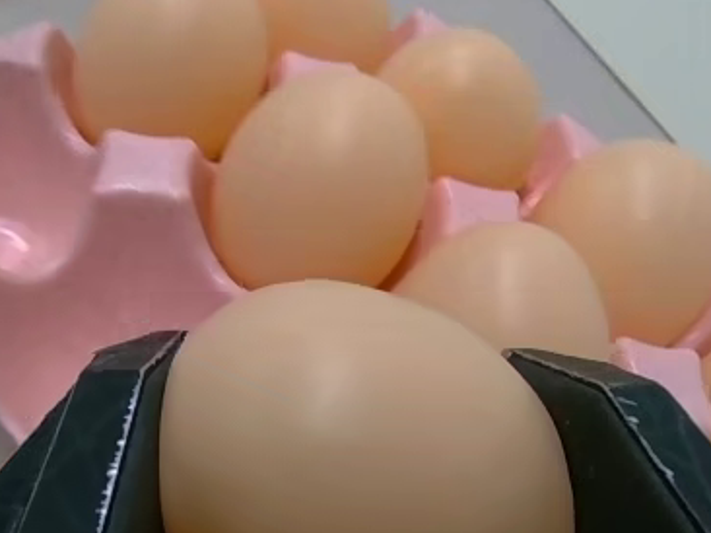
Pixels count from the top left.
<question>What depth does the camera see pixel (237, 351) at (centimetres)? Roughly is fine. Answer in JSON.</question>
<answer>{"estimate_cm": 8}</answer>
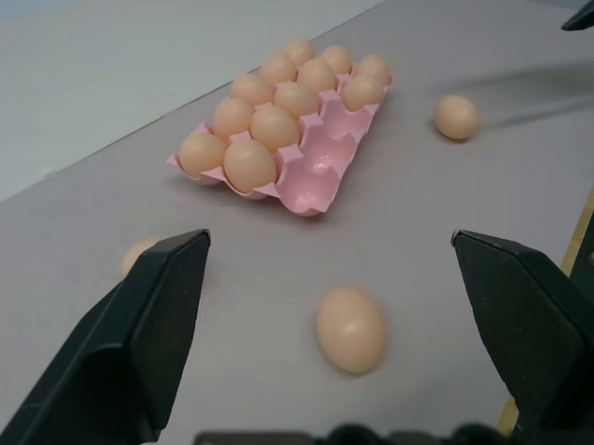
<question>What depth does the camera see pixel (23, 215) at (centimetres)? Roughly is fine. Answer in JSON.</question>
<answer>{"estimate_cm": 29}</answer>
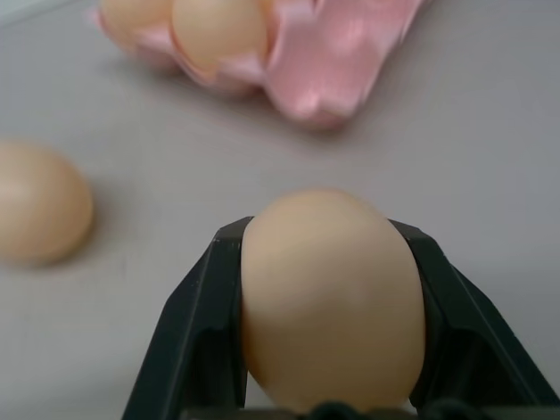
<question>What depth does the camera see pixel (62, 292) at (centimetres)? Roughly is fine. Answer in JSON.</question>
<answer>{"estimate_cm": 11}</answer>
